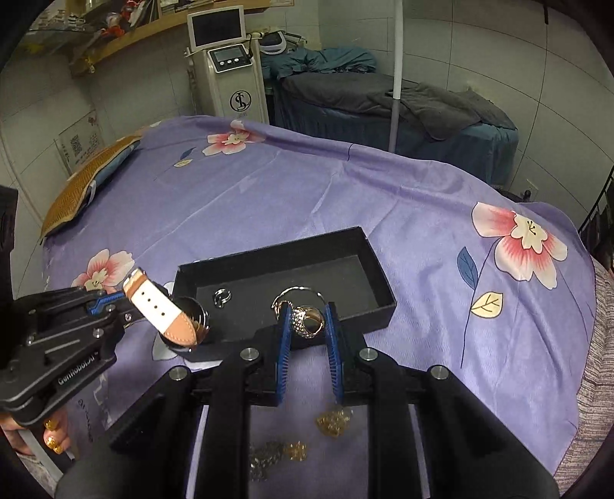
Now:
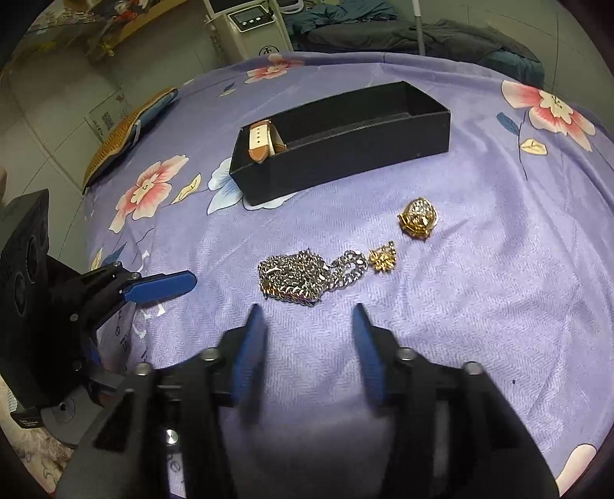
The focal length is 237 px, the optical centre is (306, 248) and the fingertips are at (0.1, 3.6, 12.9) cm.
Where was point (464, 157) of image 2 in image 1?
[402, 337]
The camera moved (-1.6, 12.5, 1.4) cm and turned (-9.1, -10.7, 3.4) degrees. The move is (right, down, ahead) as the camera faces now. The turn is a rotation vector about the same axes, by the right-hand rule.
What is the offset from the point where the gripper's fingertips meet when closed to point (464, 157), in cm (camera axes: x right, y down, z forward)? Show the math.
Same point in image 1: (402, 337)
Lens distortion: too large to triangulate
Estimated depth ≈ 16.3 cm
Right of the camera ≈ 14.0 cm
Down from the camera ≈ -8.0 cm
Offset = (right, down, depth) - fingertips = (14.0, -8.0, 16.3) - (0.1, 3.6, 12.9) = (13.9, -11.6, 3.4) cm
Would the fingertips close on that exact spot? no
